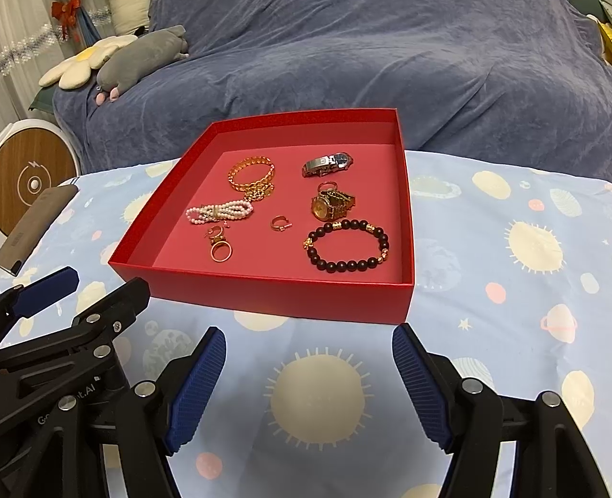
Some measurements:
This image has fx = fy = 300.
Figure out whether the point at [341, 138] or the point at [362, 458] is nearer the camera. the point at [362, 458]
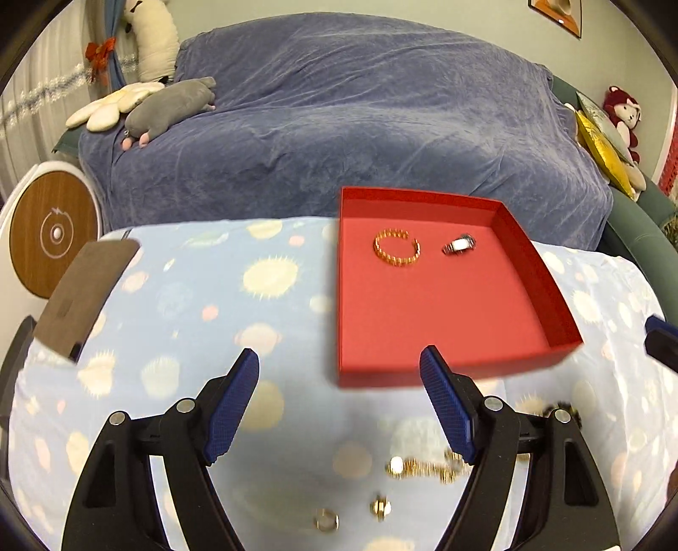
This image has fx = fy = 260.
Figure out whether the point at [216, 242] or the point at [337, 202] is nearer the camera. the point at [216, 242]
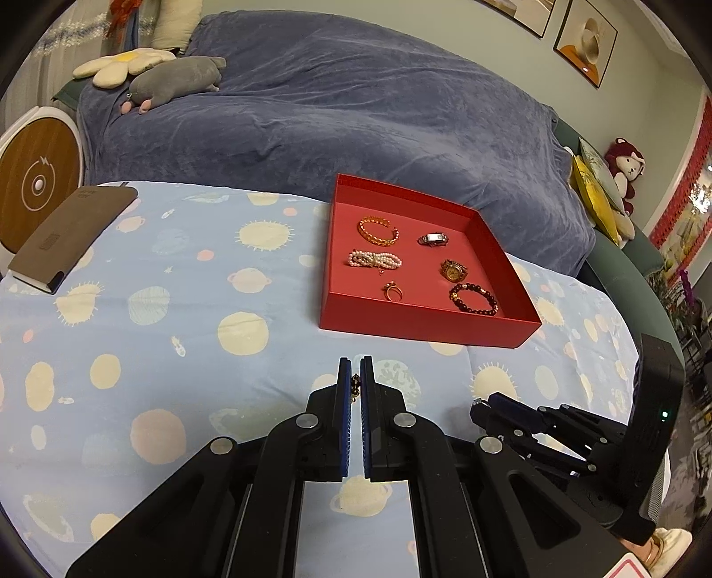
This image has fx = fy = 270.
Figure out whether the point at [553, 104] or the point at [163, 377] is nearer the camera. the point at [163, 377]
